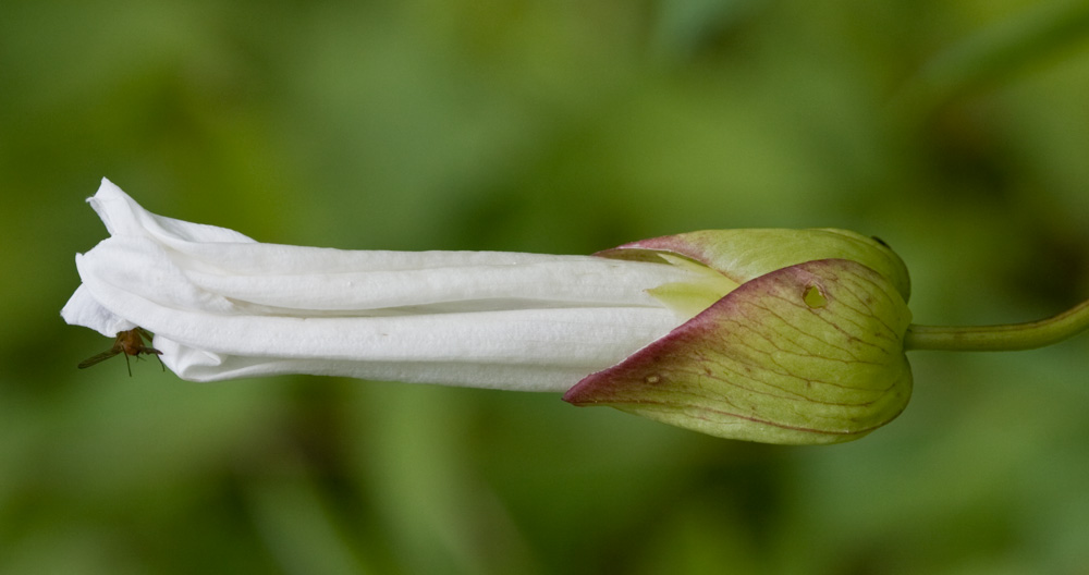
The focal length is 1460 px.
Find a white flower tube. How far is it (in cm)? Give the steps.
Position in the image: (362, 306)
Edges: (78, 289), (680, 323)
Apparent span = sqrt((680 - 78)^2 + (323 - 289)^2) = 603 px
Actual span ≈ 3.9 cm
Distance from the camera = focal length * actual span / apparent span = 1460 * 3.9 / 603 = 9.4 cm
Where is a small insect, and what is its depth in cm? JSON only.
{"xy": [126, 349], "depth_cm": 10.3}
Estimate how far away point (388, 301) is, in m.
0.095
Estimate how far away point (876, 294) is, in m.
0.096
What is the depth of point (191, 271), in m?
0.093
